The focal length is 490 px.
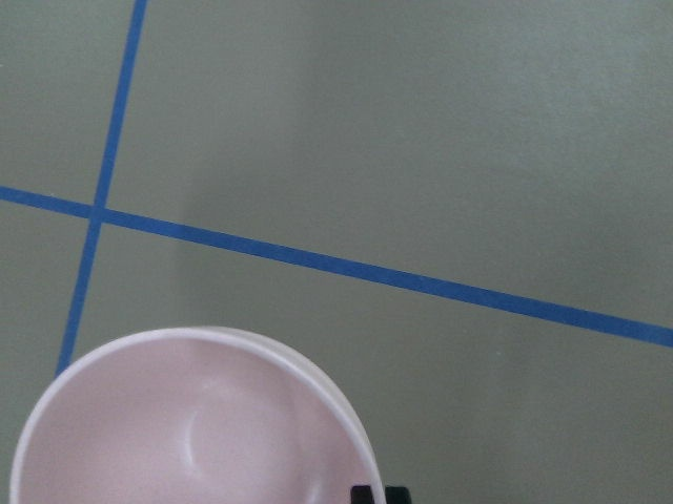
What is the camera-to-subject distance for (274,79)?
32.3cm

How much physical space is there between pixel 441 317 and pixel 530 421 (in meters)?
0.08

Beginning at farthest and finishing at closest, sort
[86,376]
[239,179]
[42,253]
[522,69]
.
[42,253]
[239,179]
[522,69]
[86,376]

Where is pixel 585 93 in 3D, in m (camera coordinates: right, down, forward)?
(0.146, -0.092, 0.285)

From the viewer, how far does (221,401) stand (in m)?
0.21

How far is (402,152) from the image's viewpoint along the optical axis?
303 millimetres

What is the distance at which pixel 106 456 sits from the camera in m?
0.19

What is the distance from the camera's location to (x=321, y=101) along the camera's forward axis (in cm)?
31.6

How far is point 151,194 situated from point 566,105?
27.1 centimetres

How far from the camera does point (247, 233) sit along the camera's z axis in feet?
1.05

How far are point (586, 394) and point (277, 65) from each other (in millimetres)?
278

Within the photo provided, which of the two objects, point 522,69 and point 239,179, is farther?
point 239,179

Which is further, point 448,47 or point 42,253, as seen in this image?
point 42,253

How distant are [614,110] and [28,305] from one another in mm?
404

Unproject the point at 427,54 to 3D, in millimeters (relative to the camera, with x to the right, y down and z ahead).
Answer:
(57, -124, 305)

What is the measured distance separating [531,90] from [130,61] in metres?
0.27

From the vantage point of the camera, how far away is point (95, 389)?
18.3 centimetres

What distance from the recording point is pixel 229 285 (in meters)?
0.32

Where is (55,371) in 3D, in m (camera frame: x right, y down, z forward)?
(-0.196, 0.084, 0.337)

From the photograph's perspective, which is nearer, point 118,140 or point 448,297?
point 448,297

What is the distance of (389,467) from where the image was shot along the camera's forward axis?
29.1cm

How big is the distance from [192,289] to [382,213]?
0.443 ft

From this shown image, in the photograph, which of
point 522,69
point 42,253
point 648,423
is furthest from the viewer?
point 42,253
